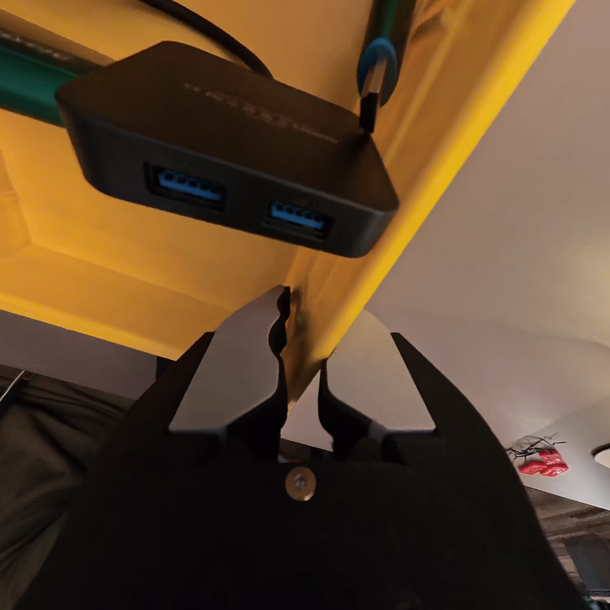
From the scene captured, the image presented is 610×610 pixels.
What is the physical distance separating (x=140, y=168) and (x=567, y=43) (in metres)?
0.17

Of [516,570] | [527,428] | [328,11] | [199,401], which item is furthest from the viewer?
[527,428]

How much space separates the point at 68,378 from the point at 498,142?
1.503 ft

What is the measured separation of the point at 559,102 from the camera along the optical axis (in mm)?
116

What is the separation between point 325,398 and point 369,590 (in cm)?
3.8

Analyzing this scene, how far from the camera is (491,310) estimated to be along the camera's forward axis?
0.621ft

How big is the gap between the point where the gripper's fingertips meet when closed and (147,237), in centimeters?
12.0

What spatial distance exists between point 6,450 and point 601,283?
24.65 inches

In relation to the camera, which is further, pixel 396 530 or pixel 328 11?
pixel 328 11

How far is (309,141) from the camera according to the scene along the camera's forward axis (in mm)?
64

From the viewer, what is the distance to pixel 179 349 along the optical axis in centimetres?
18.0

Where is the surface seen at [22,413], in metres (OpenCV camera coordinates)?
(-0.384, 0.148, 0.348)

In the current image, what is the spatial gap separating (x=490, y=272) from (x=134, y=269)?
25.4 centimetres

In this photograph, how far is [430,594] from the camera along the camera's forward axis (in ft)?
0.12

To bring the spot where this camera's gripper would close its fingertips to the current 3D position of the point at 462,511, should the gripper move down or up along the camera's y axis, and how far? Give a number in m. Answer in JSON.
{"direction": "down", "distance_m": 0.044}

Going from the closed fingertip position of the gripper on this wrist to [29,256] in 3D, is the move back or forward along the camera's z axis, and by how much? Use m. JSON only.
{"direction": "forward", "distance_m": 0.037}

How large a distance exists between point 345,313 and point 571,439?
46.2cm

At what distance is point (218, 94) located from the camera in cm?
6.5

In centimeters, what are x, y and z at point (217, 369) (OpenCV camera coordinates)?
(-2.8, 2.0, 8.0)

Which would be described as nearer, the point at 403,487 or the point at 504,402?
the point at 403,487

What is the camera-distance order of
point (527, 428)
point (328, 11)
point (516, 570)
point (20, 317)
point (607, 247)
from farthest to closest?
1. point (527, 428)
2. point (20, 317)
3. point (607, 247)
4. point (328, 11)
5. point (516, 570)

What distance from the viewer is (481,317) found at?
194mm

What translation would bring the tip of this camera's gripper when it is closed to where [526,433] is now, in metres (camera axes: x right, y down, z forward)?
(0.248, 0.151, 0.140)

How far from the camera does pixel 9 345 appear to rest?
28.0 centimetres

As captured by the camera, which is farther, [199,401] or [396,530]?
[199,401]

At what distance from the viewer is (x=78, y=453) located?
34.3 centimetres

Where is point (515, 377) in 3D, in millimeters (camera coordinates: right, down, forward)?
(190, 65, 231)
